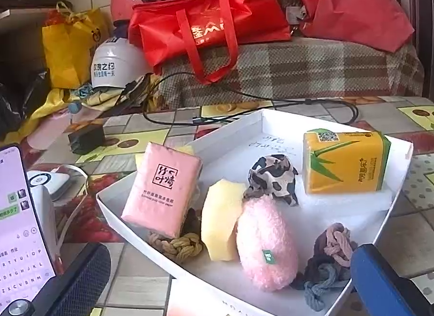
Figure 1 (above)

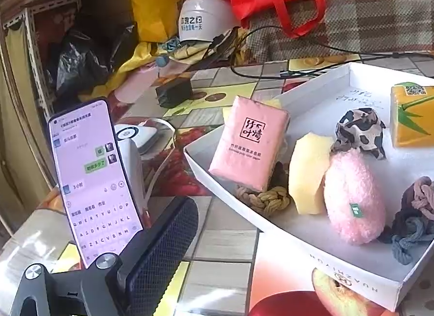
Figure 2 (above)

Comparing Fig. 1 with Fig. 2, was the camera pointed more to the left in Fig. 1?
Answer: no
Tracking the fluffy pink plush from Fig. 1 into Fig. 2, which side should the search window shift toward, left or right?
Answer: right
